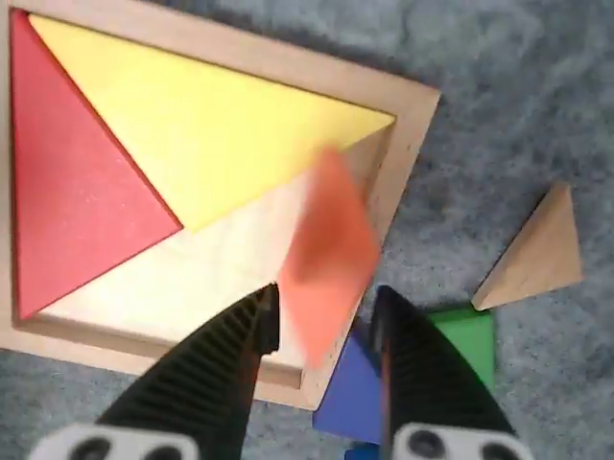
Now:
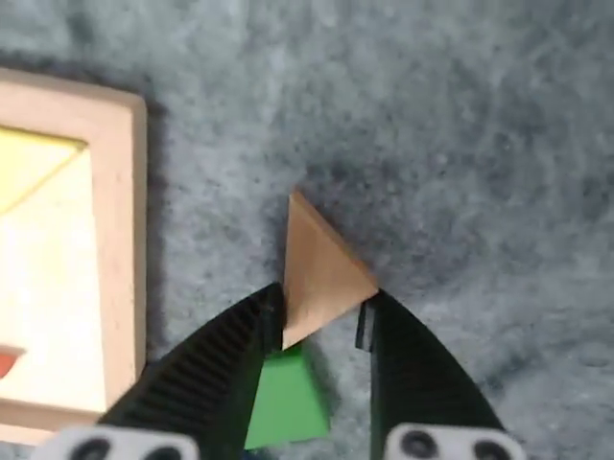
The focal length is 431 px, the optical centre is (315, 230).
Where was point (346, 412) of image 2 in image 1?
[502, 377]
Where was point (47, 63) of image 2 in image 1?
[368, 55]
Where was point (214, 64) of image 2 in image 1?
[495, 69]
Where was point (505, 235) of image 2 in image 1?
out of view
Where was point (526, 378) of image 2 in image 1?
out of view
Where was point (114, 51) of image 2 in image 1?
[423, 51]
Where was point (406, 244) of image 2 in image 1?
[597, 227]
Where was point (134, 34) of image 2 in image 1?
[443, 41]
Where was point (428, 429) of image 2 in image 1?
on the gripper
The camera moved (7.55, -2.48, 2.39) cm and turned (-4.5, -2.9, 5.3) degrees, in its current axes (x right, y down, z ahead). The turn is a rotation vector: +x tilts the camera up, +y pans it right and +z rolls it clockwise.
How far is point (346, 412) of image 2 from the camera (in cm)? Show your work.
In image 1: (502, 377)
Lens distortion: small
Corrected for the turn = (502, 377) rotated by (4.5, 2.9, -5.3) degrees = (535, 324)
Disparity in x = 535 − 346 = 189 px
Pixels from centre = 535 − 315 = 220 px
Depth = (focal length × move right − pixels from centre × move ahead) ÷ disparity = (431 × 7.55 − 220 × 2.39) ÷ 189 = (3254.05 − 525.8) ÷ 189 = 2728.25 ÷ 189 = 14.4 cm
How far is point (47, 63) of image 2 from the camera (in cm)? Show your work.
In image 1: (368, 55)
Lens distortion: small
Corrected for the turn = (368, 55) rotated by (4.5, 2.9, -5.3) degrees = (374, 7)
Disparity in x = 374 − 47 = 327 px
Pixels from centre = 374 − 315 = 59 px
Depth = (focal length × move right − pixels from centre × move ahead) ÷ disparity = (431 × 7.55 − 59 × 2.39) ÷ 327 = (3254.05 − 141.01) ÷ 327 = 3113.04 ÷ 327 = 9.5 cm
